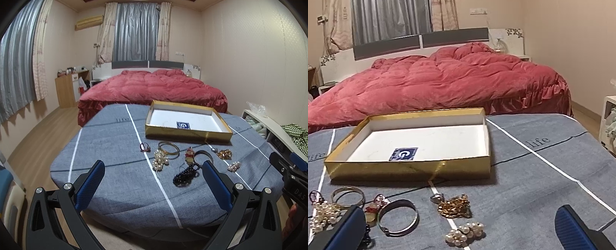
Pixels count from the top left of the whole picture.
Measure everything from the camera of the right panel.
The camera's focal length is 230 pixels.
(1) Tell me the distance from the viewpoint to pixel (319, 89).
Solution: It's about 2.759 m away.
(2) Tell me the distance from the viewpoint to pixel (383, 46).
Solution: It's about 2.913 m away.
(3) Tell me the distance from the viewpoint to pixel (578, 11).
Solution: It's about 1.884 m away.
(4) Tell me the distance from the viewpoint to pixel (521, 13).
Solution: It's about 3.047 m away.
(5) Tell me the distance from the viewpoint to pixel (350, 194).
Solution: It's about 0.348 m away.
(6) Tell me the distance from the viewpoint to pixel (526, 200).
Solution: It's about 0.305 m away.
